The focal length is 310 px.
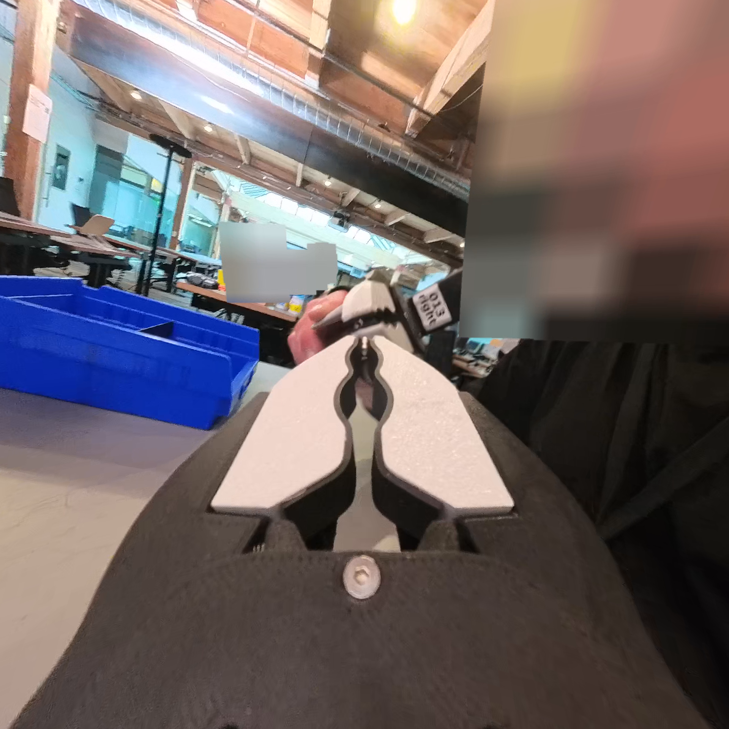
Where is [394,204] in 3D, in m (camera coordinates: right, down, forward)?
(0.423, -2.250, 4.289)

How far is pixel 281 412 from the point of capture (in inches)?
3.40

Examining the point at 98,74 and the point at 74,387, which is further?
the point at 98,74

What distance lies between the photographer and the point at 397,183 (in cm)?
415.6

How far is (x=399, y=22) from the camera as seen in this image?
2.777 m

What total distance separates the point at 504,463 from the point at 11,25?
7918 millimetres

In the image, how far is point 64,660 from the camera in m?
0.044

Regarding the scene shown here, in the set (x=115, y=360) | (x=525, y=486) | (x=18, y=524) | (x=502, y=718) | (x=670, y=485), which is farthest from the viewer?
(x=115, y=360)

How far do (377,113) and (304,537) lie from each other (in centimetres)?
481.4

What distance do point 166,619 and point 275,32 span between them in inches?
187.84

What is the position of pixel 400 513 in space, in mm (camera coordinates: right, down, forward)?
(8, 35, 71)

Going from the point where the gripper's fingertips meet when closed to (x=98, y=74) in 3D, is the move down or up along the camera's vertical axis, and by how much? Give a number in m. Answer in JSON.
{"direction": "up", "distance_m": 4.715}

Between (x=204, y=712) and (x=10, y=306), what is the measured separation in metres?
0.429

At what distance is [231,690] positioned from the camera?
0.126 ft

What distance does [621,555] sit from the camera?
0.811 feet

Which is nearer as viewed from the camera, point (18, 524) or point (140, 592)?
point (140, 592)

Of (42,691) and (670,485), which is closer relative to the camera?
(42,691)

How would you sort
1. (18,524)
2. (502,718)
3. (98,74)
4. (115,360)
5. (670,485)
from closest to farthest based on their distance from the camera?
(502,718)
(18,524)
(670,485)
(115,360)
(98,74)

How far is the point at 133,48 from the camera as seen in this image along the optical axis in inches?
128.93

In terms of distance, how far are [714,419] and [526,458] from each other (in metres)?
0.275

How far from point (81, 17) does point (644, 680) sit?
559.3 centimetres

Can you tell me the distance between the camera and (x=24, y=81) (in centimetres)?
288.3

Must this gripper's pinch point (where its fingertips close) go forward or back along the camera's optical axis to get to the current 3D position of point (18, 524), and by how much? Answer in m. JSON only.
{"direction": "forward", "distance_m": 0.060}

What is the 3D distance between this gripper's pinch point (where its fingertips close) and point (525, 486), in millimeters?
91

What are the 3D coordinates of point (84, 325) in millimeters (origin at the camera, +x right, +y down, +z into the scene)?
(-287, -40, 313)

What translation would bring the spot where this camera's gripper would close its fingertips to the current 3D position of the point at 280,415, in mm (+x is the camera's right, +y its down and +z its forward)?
(-23, 25, -58)

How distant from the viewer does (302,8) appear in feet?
9.644
